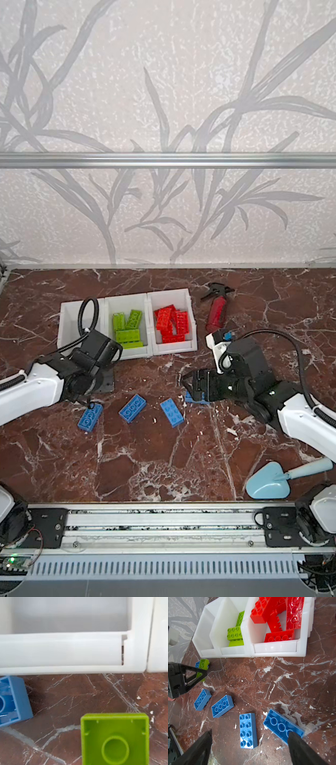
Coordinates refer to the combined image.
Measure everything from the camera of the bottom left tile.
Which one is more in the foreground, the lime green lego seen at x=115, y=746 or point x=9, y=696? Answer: Going with the lime green lego seen at x=115, y=746.
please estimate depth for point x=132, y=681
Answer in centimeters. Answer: About 14.6 centimeters from the camera.
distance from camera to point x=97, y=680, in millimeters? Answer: Roughly 152 millimeters from the viewpoint.
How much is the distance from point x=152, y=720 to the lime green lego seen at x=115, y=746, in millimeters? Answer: About 71 millimeters.
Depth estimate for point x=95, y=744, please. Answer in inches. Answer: I'd estimate 3.4 inches.
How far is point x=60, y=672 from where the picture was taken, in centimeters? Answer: Roughly 12.9 centimeters.
